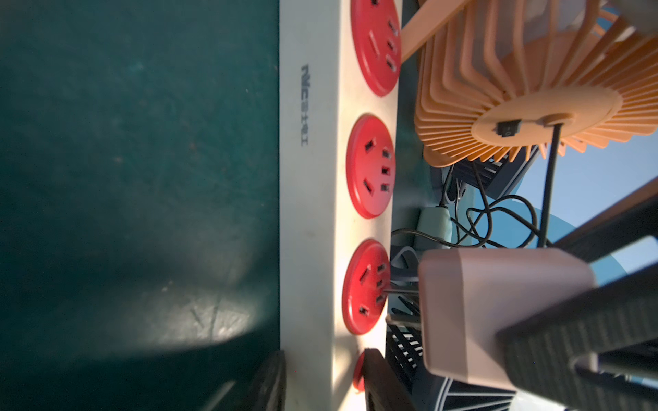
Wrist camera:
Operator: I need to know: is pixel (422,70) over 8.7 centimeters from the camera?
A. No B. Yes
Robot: B
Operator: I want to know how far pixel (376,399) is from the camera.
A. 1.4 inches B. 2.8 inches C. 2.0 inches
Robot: B
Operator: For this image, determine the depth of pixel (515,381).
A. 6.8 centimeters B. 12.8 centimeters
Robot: A
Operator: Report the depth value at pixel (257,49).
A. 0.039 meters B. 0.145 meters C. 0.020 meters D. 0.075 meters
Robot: D
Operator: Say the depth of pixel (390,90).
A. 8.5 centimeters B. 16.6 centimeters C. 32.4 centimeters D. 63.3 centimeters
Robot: A
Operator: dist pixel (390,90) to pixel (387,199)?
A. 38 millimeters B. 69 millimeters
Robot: A
